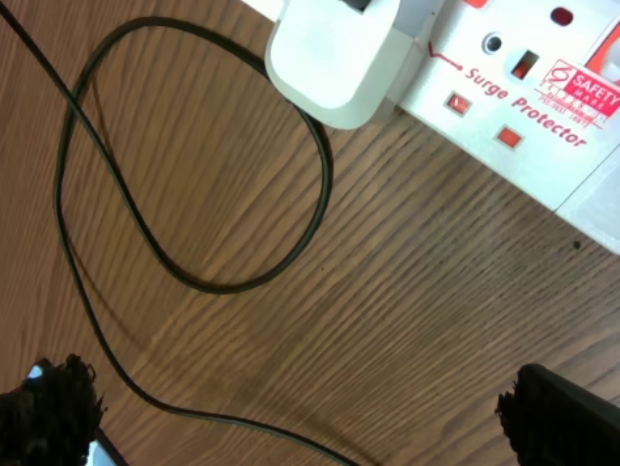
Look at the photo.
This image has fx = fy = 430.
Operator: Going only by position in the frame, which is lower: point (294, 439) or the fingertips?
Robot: Point (294, 439)
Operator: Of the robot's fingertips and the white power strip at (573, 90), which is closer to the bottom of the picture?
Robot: The robot's fingertips
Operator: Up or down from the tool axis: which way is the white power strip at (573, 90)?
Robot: Up
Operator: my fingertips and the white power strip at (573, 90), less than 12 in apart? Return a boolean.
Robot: True
